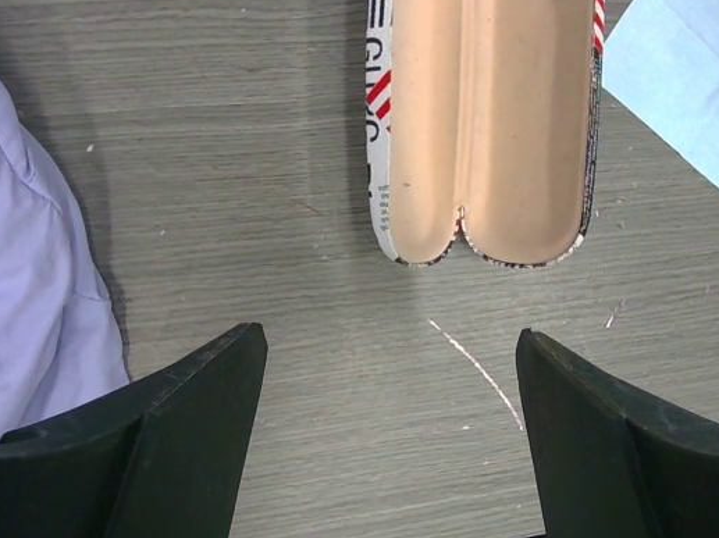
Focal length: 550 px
Along the gripper's pointing direction, how far is the fingertip plane from the flag-patterned soft case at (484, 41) in millimetres? A rough figure will do. Digits only.
Answer: 162
The lavender cloth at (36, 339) within 70mm of the fingers' ends? (yes/no)
Answer: no
Where is the flag-patterned soft case left-right relative to the gripper fingers, and how far in millimetres? A rough figure will do. Digits only. Use signs: + is right.
Answer: 42
